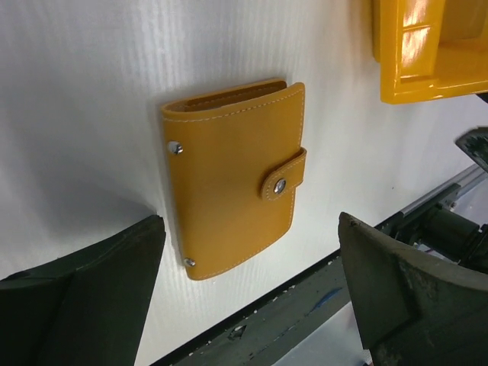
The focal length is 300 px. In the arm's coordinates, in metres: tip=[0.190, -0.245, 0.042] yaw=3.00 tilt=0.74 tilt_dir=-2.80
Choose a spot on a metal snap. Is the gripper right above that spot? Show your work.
Metal snap: at (280, 184)
Spot straight below the gripper: (234, 209)
Error right in the picture ≈ 0.029 m
Error up in the picture ≈ 0.006 m
Picture right, in the arm's axes = (cos(yaw), sin(yaw)) = (cos(3.00), sin(3.00)) = (-0.990, 0.141)
Picture up, in the arm's axes = (-sin(yaw), cos(yaw)) = (-0.141, -0.990)
Move = error right × picture right + error up × picture up = 0.029 × (-0.990, 0.141) + 0.006 × (-0.141, -0.990) = (-0.030, -0.002) m
New position = tip + move = (0.190, -0.245) + (-0.030, -0.002) = (0.160, -0.247) m
Length of the move = √((-0.030)² + (-0.002)²) = 0.030 m
Lined up (within 0.02 m)? 0.030 ≥ 0.02, so no
